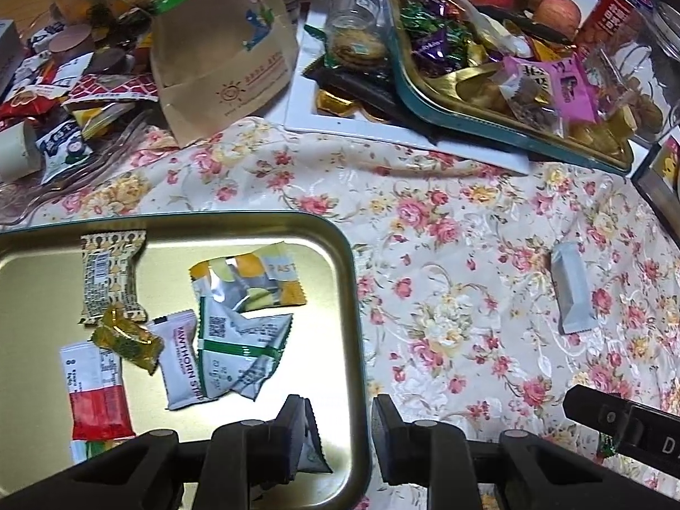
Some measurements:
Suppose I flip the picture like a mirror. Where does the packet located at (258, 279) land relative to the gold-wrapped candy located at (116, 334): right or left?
Left
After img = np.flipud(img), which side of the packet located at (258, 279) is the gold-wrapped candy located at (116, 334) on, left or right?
Left
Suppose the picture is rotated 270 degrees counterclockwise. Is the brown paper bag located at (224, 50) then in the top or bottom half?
Top
